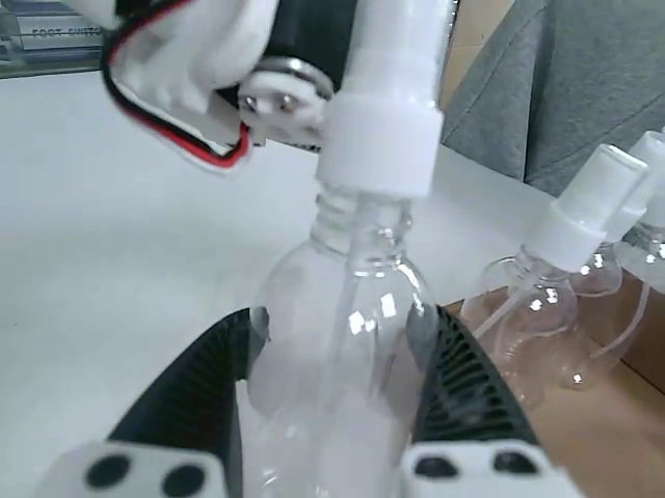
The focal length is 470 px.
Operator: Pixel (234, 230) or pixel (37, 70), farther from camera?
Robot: pixel (37, 70)
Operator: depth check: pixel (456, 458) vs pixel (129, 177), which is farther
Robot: pixel (129, 177)
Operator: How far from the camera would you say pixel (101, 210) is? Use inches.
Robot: 13.4
